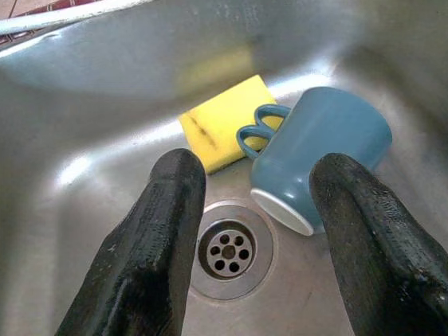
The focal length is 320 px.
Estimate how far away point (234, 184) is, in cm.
30.8
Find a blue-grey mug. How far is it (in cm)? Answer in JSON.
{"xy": [331, 120], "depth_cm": 22.6}
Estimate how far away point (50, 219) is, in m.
0.310
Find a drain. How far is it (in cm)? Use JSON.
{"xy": [235, 244], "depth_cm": 28.3}
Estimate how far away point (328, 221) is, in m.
0.092
